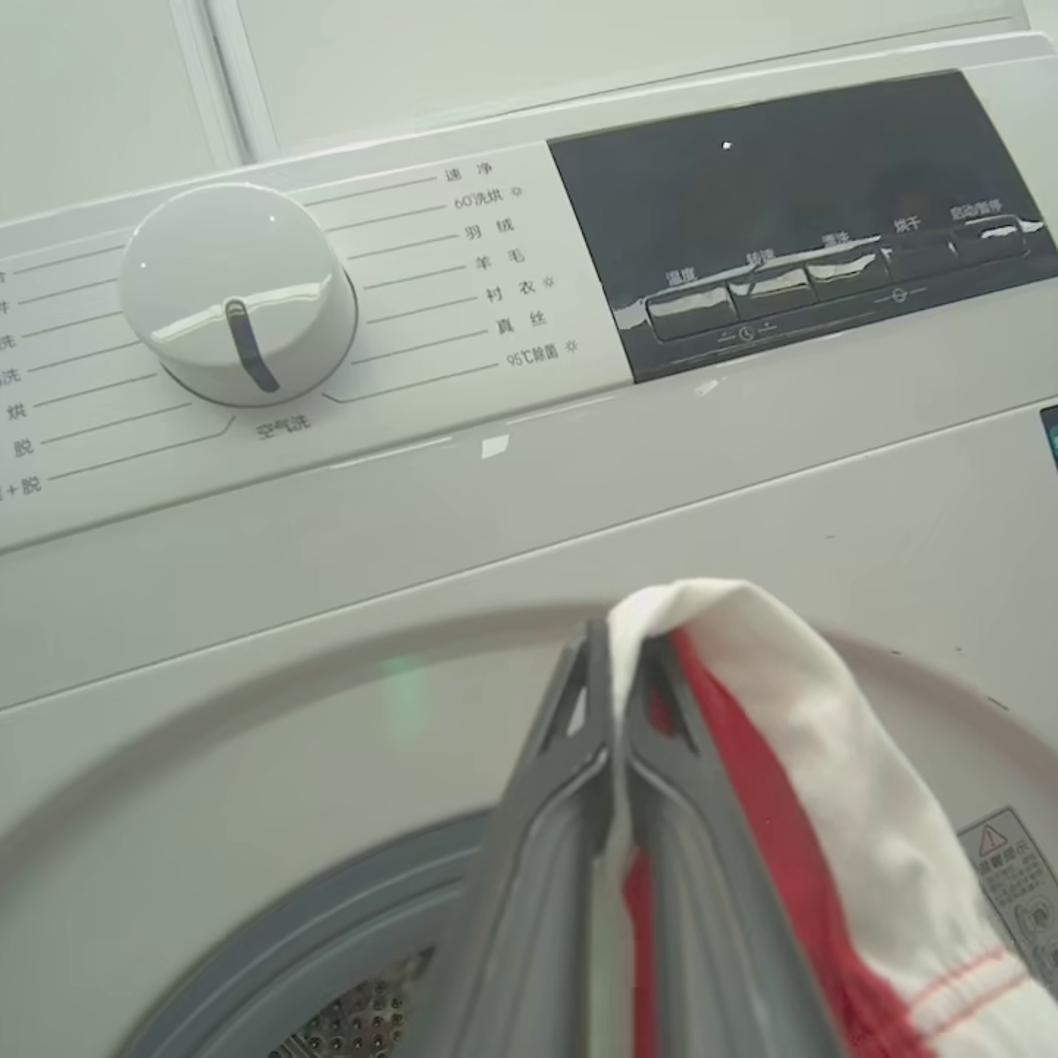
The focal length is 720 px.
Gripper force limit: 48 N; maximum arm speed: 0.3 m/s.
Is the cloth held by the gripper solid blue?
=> No, it's white and red.
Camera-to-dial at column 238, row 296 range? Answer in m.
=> I'd estimate 0.169 metres.
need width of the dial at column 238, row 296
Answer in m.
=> About 0.048 metres across.
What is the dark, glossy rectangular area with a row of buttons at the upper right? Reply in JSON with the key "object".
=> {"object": "control panel"}
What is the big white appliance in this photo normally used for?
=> It is normally used for washing clothes.
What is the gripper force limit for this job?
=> The gripper force limit is 48 N.
